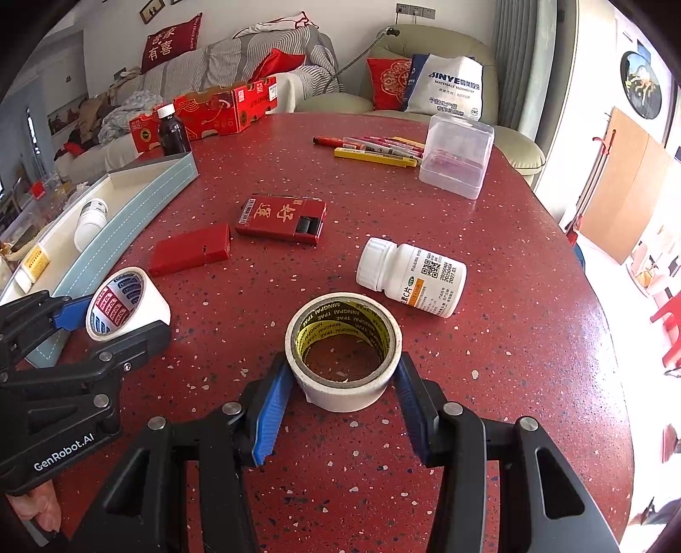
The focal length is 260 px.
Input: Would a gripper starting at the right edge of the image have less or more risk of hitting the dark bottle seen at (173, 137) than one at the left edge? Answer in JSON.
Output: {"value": "less"}
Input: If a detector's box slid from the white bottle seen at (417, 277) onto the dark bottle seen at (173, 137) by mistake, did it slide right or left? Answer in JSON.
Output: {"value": "left"}
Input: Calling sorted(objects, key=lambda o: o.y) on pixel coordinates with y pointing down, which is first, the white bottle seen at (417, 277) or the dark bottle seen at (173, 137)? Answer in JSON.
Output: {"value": "the dark bottle"}
